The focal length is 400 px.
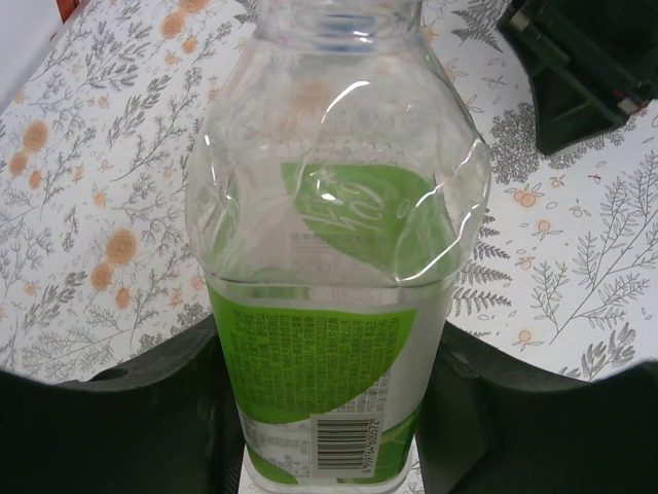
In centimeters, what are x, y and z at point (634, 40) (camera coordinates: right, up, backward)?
(16.7, 11.1, -21.5)

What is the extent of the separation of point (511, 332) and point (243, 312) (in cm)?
29.8

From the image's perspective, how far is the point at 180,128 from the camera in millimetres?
436

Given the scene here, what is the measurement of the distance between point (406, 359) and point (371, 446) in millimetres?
31

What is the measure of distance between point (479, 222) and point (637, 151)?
0.422 ft

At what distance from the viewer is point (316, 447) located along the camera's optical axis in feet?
0.328

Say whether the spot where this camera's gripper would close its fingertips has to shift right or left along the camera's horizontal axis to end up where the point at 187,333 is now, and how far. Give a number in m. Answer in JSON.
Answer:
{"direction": "left", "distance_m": 0.037}

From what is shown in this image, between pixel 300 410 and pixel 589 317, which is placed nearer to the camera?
pixel 300 410

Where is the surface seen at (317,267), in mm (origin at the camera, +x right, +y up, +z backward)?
(-1, -4, -75)

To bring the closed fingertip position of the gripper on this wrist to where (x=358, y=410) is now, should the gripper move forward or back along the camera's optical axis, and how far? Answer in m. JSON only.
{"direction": "back", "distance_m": 0.058}

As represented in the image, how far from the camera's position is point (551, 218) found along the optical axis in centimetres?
32.1

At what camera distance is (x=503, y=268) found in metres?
0.327

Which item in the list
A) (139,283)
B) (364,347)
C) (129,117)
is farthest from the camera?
(129,117)

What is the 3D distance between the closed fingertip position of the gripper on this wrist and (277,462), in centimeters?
6.0

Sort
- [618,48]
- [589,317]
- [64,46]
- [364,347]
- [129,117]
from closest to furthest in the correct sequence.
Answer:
1. [364,347]
2. [618,48]
3. [589,317]
4. [129,117]
5. [64,46]

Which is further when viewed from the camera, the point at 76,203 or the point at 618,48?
the point at 76,203

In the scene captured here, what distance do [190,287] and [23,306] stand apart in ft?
0.765

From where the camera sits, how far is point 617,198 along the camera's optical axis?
30.9cm

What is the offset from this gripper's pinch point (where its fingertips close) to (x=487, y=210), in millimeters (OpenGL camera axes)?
(135, 50, -187)

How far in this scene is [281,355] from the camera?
82mm

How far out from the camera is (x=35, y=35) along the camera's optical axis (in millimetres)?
527

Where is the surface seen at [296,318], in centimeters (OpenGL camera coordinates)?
(-0.5, -1.3, -7.6)

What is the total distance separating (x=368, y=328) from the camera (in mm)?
77

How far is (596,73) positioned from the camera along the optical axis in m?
0.227

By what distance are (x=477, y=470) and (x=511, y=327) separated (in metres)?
0.282

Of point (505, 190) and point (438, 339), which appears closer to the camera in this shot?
point (438, 339)

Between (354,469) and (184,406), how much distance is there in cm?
5.4
